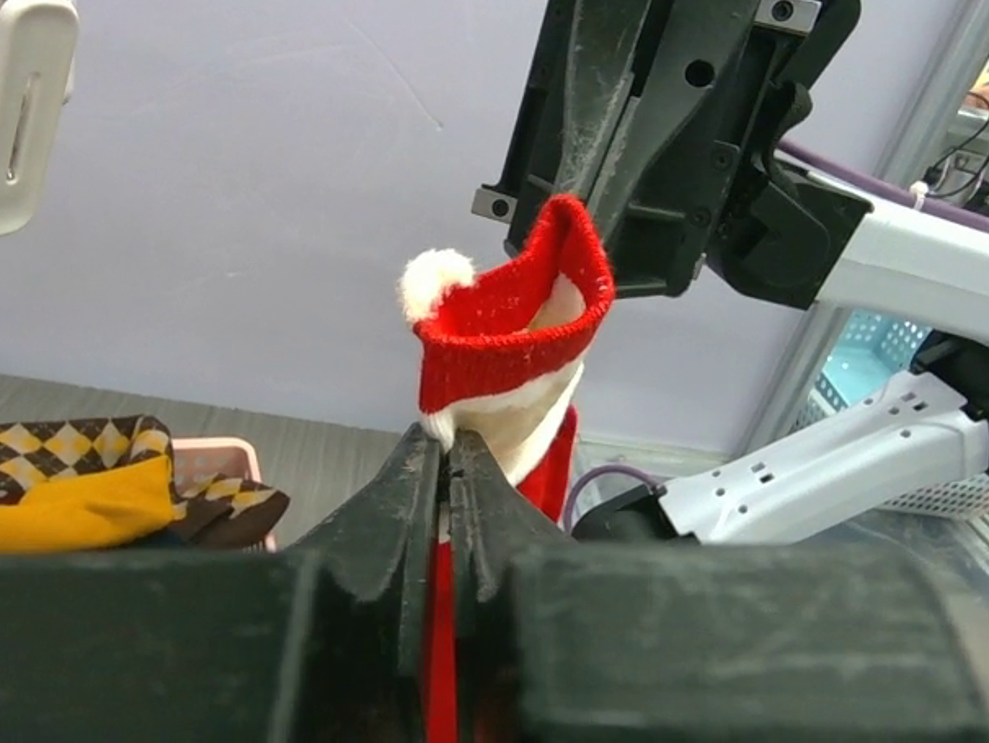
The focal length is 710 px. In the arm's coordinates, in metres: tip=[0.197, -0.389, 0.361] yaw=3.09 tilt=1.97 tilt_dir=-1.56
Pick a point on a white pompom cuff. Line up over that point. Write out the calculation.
White pompom cuff: pixel (436, 283)
Spot straight below the gripper: (441, 440)
Gap right in the picture ~ -0.007 m
Gap up in the picture ~ 0.003 m
Picture right, in the arm's axes = (cos(yaw), sin(yaw)) = (cos(3.09), sin(3.09)) = (-0.999, 0.052)
Picture up, in the arm's axes = (-sin(yaw), cos(yaw)) = (-0.052, -0.999)
Move = gap right * picture right + gap up * picture up = -0.007 * (-0.999, 0.052) + 0.003 * (-0.052, -0.999) = (0.007, -0.003) m
New position = tip + move = (0.197, -0.389) + (0.007, -0.003) = (0.204, -0.392) m
Length of the move = sqrt(0.007**2 + (-0.003)**2) = 0.008 m
Lined up already (within 0.02 m)? 0.008 < 0.02, so yes
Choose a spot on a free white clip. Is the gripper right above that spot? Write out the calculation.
Free white clip: pixel (7, 97)
Spot straight below the gripper: (441, 440)
Gap right in the picture ~ -0.090 m
Gap up in the picture ~ 0.011 m
Picture right, in the arm's axes = (cos(yaw), sin(yaw)) = (cos(3.09), sin(3.09)) = (-0.999, 0.052)
Picture up, in the arm's axes = (-sin(yaw), cos(yaw)) = (-0.052, -0.999)
Move = gap right * picture right + gap up * picture up = -0.090 * (-0.999, 0.052) + 0.011 * (-0.052, -0.999) = (0.089, -0.016) m
New position = tip + move = (0.197, -0.389) + (0.089, -0.016) = (0.286, -0.405) m
Length of the move = sqrt(0.089**2 + (-0.016)**2) = 0.090 m
Lined up (within 0.02 m)? 0.090 >= 0.02, so no
